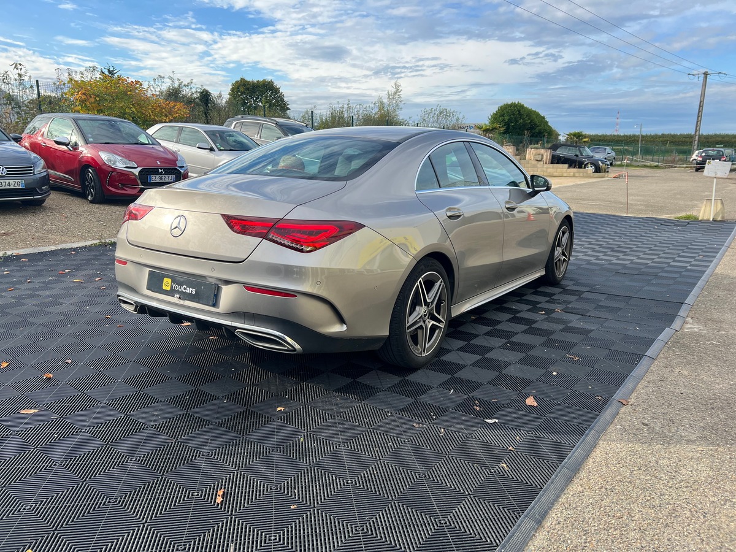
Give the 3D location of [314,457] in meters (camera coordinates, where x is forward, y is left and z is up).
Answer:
(2.65, 0.25, -0.84)

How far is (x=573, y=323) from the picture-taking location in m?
4.79

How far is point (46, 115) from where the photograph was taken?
11.3 metres

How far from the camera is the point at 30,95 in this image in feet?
53.0

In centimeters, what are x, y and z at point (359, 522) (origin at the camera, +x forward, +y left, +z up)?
(220, 3, -95)

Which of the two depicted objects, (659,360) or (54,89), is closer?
(659,360)

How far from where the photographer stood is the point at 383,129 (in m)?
4.23

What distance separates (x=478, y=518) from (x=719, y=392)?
2.13 metres

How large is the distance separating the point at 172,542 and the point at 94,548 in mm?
266

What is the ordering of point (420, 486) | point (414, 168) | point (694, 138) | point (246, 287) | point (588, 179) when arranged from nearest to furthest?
point (420, 486) < point (246, 287) < point (414, 168) < point (588, 179) < point (694, 138)

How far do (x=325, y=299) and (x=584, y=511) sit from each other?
1.51m

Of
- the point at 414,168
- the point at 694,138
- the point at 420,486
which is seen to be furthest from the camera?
the point at 694,138

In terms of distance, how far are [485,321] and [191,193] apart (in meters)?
2.66

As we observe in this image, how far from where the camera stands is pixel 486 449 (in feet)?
9.08

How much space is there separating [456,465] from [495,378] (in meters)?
1.08

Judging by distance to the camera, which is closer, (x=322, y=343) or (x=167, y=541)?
(x=167, y=541)

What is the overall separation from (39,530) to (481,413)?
212 cm

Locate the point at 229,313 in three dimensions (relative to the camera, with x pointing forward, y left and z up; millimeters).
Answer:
(3016, 733, -197)

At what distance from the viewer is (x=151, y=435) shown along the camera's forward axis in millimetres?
2789

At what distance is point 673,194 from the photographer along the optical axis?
68.3ft

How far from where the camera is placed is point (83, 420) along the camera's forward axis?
2.91 metres

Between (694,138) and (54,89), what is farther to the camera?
(694,138)

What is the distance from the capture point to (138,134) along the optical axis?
1102 cm
